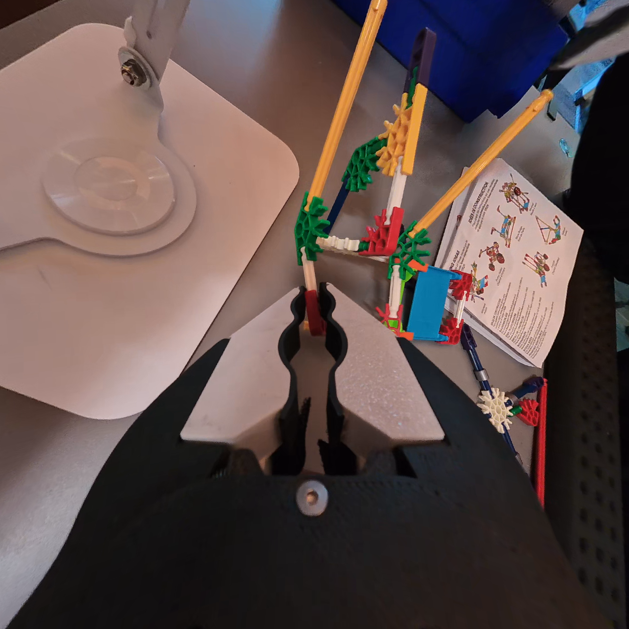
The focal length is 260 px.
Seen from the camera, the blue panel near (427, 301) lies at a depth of 21.4 centimeters.
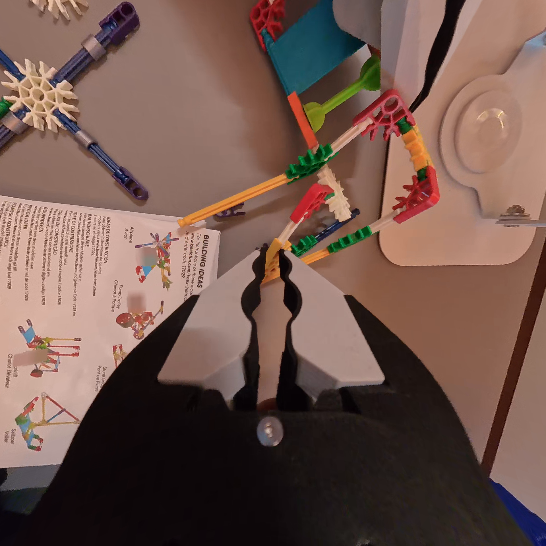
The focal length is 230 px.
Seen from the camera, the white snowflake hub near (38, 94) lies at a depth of 14.4 centimeters.
